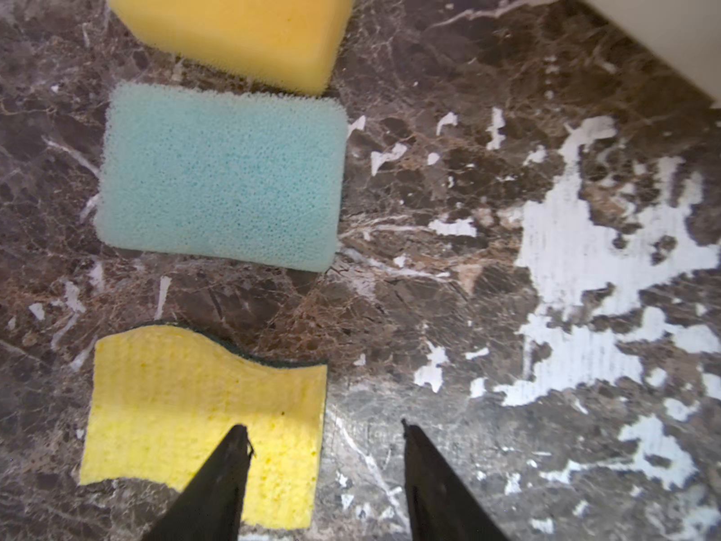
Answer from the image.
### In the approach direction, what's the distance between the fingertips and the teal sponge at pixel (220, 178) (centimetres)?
7.6 cm.

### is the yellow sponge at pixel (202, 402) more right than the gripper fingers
No.

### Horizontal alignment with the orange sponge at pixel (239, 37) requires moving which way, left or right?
Left.

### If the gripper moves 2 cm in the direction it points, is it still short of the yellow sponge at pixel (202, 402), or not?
Yes.

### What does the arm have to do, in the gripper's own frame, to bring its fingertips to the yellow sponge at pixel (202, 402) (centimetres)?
Left: 5.6 cm, down: 2.5 cm, forward: 3.6 cm.

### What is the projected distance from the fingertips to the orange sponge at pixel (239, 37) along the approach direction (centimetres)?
10.3 cm.

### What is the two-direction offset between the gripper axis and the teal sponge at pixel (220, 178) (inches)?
Left: 1.8 in, up: 2.4 in.

